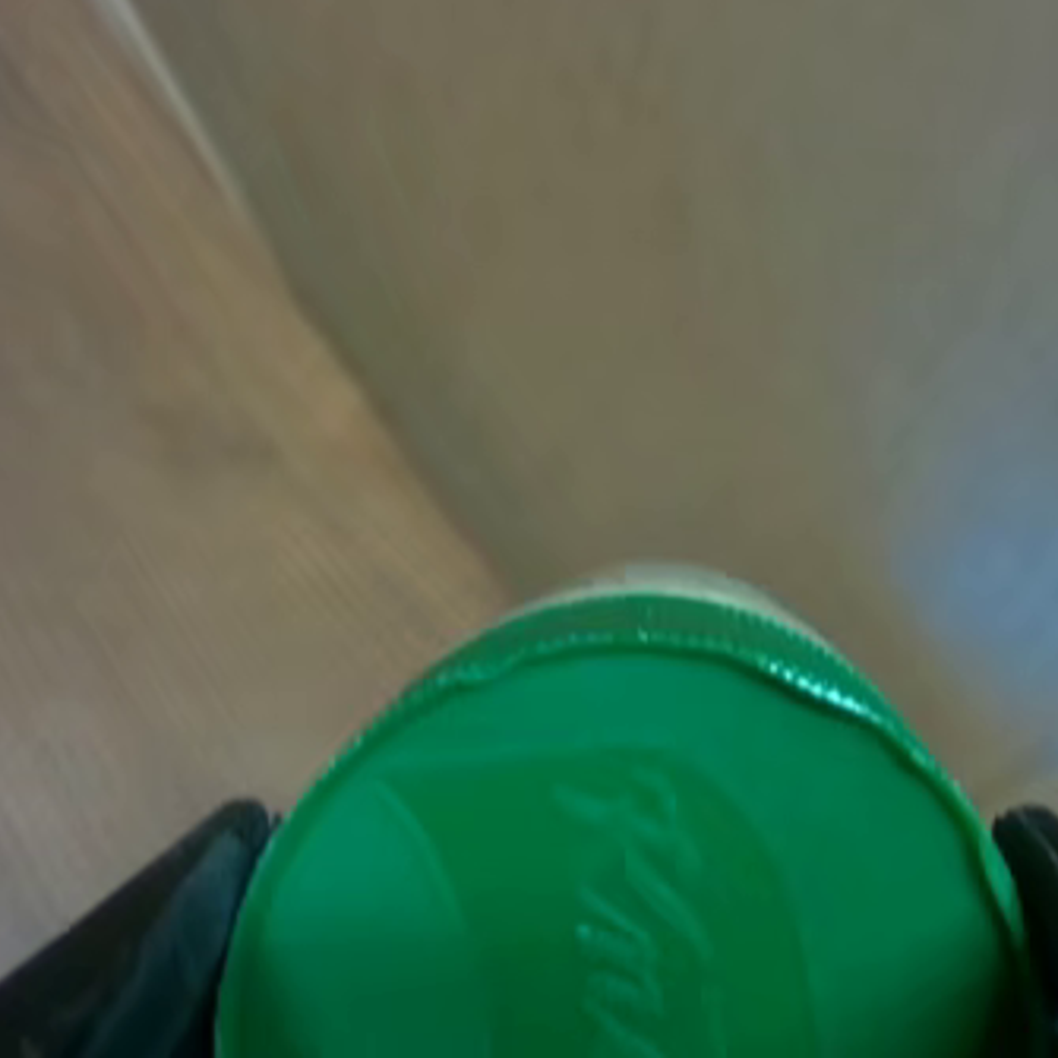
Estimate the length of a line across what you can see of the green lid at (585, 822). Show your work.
Actual size ≈ 5.4 cm
Opposite edges: (285, 822), (980, 822)
Size in pixels = 980 − 285 = 695 px
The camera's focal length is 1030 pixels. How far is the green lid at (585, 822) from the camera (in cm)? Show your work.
Depth = focal length × actual size ÷ size in pixels = 1030 × 5.4 ÷ 695 = 8.0 cm
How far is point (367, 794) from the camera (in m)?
0.079
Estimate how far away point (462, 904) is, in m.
0.081
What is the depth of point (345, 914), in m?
0.081
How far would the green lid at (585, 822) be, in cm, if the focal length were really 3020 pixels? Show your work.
Depth = focal length × actual size ÷ size in pixels = 3020 × 5.4 ÷ 695 = 23.5 cm
